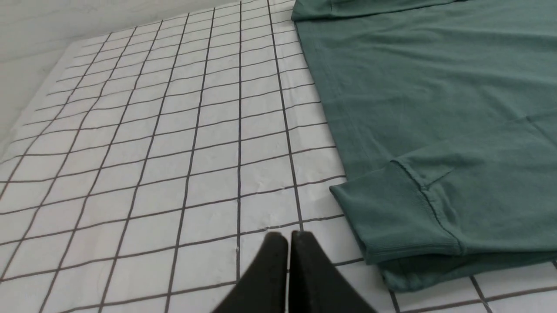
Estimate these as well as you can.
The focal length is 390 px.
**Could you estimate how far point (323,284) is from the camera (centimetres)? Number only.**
8.4

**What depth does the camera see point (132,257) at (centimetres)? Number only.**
29.9

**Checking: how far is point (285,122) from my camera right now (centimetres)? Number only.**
39.2

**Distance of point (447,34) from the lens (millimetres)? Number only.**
447

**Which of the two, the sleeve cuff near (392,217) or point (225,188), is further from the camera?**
point (225,188)

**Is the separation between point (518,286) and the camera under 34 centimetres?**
yes

